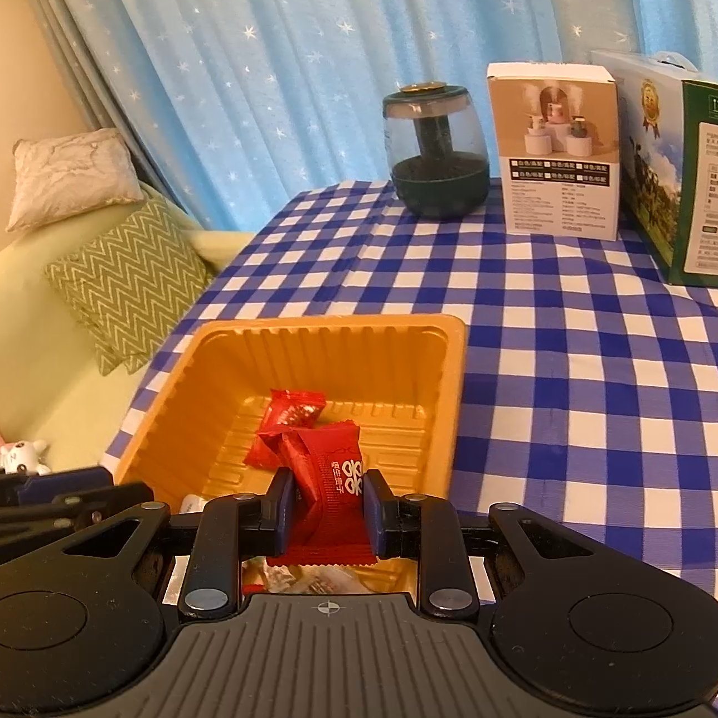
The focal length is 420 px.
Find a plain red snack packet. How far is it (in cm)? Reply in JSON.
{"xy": [324, 457], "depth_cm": 14.2}
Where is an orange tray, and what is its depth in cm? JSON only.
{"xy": [389, 374], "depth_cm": 29.6}
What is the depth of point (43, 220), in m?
0.95
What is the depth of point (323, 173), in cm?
89.0
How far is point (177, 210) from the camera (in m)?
1.24
